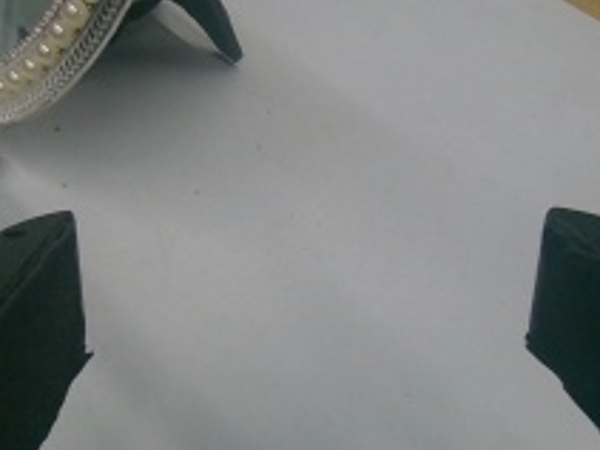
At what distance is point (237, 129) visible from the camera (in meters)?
0.233

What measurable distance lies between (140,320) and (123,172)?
56 mm

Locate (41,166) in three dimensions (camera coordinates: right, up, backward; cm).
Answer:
(-8.5, 1.9, -19.7)

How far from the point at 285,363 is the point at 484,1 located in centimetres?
26.4

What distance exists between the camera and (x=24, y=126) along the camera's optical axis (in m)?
0.204

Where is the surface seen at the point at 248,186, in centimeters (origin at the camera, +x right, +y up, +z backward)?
(-1.8, 1.4, -21.7)

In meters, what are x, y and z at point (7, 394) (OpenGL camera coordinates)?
(-0.033, -0.019, -0.069)

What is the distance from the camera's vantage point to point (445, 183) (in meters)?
0.247

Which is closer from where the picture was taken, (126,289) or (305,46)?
(126,289)

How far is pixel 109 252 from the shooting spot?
18.5 centimetres

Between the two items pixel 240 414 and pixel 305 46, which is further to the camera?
pixel 305 46

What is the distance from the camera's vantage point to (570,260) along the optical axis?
0.288 ft

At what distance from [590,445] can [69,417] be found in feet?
0.493

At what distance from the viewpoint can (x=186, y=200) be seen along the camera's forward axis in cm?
20.5

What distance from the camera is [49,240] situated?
0.276ft

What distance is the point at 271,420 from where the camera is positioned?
6.59 inches

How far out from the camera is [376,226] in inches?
8.76

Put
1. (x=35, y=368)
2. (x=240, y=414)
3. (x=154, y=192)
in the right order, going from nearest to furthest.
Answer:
(x=35, y=368) < (x=240, y=414) < (x=154, y=192)

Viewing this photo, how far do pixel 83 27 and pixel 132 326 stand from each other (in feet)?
0.267

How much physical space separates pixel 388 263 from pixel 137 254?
84mm

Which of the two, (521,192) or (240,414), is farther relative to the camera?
(521,192)

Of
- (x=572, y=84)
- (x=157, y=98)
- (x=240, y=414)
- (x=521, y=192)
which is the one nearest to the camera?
(x=240, y=414)

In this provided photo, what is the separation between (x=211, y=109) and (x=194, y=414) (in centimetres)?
12.0
